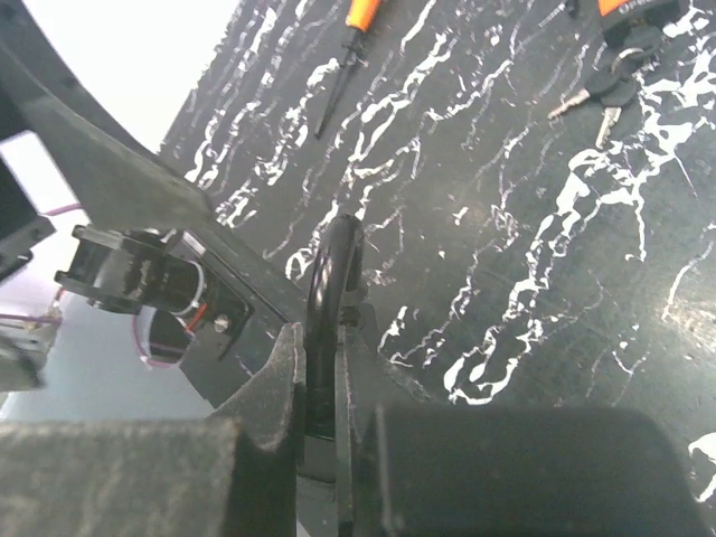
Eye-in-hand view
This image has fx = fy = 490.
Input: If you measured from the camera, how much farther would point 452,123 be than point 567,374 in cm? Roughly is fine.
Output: by 11 centimeters
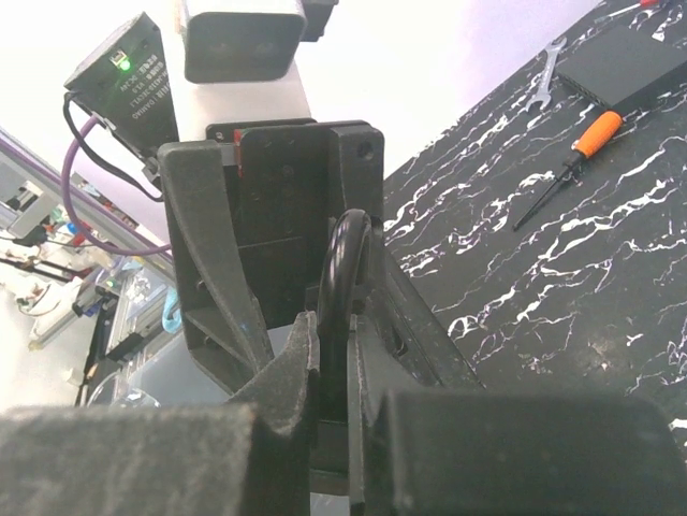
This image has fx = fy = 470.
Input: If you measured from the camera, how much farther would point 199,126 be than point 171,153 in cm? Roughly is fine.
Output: by 3 centimeters
